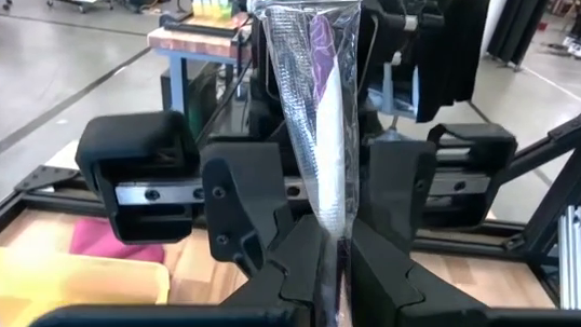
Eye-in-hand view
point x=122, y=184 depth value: 15.8 cm.
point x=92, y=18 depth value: 449.6 cm.
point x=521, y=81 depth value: 434.5 cm.
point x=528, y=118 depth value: 328.7 cm.
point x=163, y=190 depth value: 15.9 cm.
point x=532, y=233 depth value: 47.9 cm.
